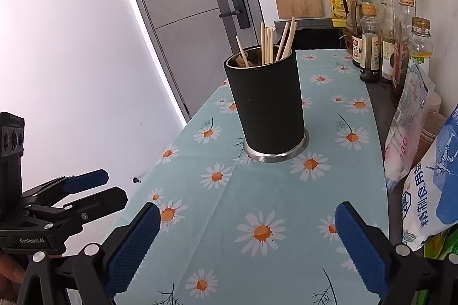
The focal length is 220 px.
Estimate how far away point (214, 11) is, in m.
1.212
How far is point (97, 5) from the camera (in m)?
1.007
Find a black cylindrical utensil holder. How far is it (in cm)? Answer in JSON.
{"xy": [267, 107], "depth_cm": 30.0}
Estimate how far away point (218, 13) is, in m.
1.216
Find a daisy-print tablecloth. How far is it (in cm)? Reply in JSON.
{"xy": [277, 214], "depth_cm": 28.1}
